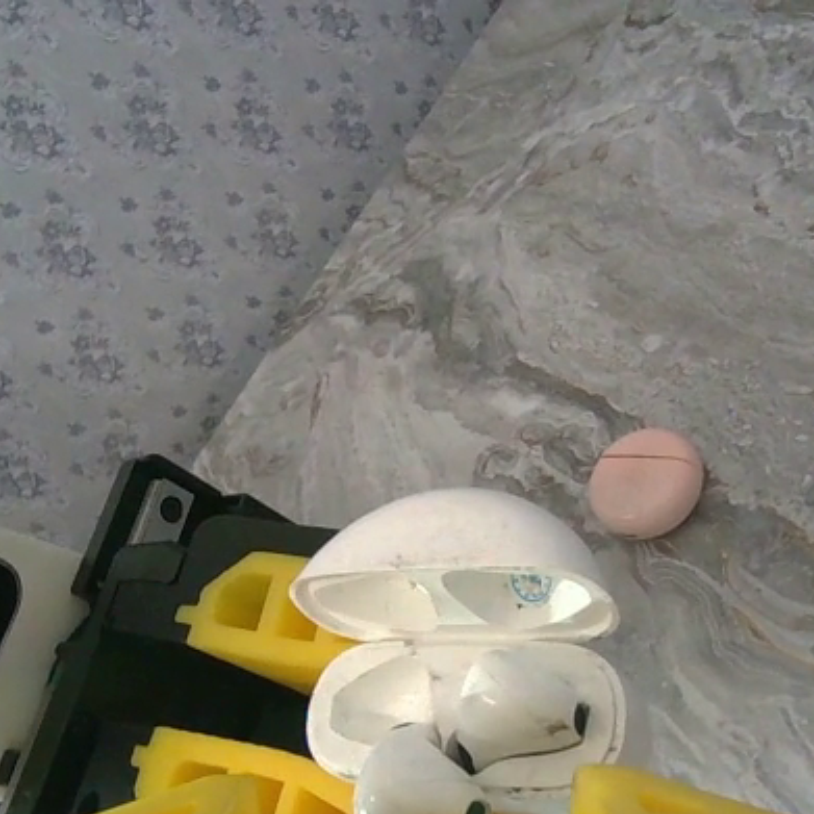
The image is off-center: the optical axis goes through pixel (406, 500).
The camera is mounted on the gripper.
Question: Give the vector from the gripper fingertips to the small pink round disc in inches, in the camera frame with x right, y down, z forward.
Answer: (3.9, -1.7, 9.7)

